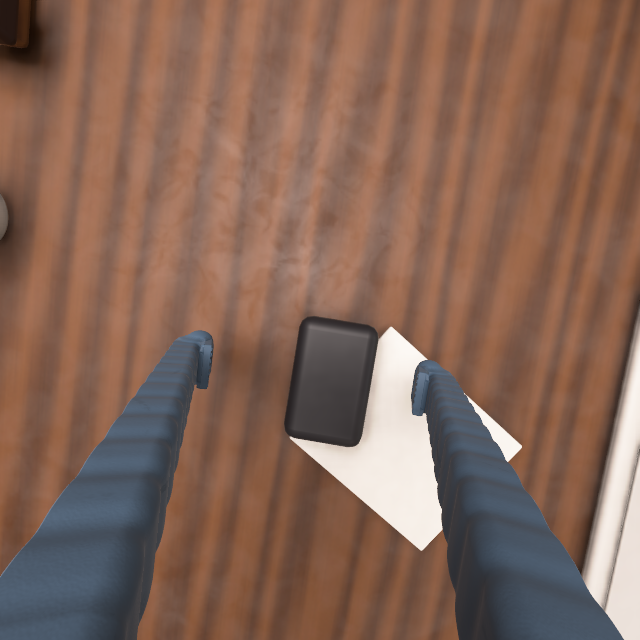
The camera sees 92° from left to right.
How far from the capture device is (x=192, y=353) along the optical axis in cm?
22.9

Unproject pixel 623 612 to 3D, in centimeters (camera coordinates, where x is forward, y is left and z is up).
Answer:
(37.1, -36.6, -35.3)

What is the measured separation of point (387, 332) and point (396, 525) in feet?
0.782

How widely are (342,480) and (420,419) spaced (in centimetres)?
11.9

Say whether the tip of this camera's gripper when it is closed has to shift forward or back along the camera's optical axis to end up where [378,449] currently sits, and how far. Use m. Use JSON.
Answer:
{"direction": "forward", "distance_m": 0.070}

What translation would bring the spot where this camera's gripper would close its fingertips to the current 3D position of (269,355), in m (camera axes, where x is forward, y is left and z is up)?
(0.063, 0.053, 0.006)

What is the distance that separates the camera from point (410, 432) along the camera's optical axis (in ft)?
1.207

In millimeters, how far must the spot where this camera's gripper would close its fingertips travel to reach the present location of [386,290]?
132

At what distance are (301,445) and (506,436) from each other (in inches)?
9.72

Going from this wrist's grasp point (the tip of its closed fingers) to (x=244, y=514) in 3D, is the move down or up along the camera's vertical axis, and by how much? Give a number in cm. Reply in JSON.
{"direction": "down", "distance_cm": 19.1}

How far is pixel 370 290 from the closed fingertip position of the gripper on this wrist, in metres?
0.121

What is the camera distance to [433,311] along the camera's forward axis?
0.362 meters

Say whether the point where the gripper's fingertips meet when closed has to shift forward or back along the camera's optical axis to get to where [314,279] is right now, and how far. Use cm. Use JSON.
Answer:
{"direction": "forward", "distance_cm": 5.7}

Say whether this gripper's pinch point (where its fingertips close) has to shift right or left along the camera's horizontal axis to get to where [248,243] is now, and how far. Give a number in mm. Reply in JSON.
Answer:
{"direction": "left", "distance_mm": 76}

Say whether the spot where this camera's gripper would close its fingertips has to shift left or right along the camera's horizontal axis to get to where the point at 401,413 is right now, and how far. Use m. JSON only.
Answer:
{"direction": "right", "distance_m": 0.103}

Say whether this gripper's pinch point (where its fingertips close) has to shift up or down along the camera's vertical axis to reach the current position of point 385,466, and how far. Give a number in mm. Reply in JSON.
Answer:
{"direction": "down", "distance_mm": 129}

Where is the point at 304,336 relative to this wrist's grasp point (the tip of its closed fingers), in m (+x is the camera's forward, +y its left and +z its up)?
(0.033, 0.011, 0.030)

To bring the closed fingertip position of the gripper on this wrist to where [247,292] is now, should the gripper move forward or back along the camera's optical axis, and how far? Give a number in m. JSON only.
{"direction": "forward", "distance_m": 0.057}

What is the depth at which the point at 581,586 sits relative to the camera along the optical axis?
67mm

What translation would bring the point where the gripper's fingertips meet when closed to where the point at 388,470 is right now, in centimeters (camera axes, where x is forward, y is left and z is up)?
(7.2, -8.9, -13.4)
